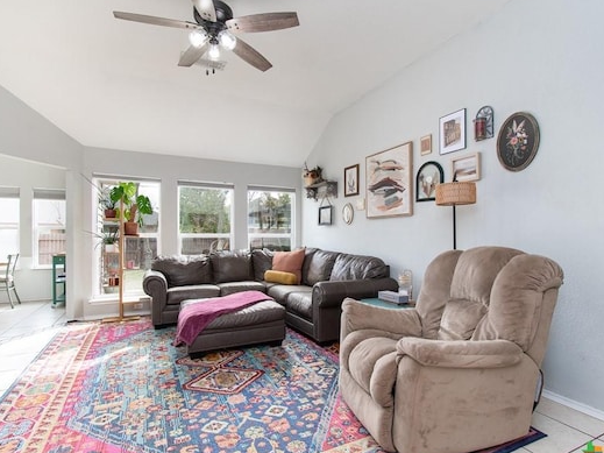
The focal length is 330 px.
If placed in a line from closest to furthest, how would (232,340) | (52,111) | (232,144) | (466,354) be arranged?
1. (466,354)
2. (232,340)
3. (52,111)
4. (232,144)

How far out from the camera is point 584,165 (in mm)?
2123

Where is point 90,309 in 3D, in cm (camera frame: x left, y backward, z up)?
(285, -455, -111)

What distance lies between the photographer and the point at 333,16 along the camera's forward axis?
2.69m

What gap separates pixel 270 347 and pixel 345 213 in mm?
2178

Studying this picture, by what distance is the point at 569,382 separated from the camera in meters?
2.21

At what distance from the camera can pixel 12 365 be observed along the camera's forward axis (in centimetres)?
296

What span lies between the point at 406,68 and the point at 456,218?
1.75 meters

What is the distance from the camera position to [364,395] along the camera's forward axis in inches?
73.5

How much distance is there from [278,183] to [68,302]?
3.49 m

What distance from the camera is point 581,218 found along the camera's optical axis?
214cm

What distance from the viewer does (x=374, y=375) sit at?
65.6 inches

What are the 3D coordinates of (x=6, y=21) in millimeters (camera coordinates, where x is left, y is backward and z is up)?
(2397, -2755, 1663)

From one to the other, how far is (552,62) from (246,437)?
3.16 metres

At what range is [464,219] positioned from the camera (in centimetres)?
292

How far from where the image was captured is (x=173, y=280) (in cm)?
454

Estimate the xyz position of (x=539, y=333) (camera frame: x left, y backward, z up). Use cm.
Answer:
(-127, -175, -57)

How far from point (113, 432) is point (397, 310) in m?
1.92

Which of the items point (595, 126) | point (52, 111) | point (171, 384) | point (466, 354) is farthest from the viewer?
point (52, 111)

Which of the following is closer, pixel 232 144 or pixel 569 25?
pixel 569 25

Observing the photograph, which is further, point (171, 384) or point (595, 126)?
point (171, 384)

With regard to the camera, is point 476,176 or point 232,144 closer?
point 476,176

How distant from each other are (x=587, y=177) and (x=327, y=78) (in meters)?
2.68
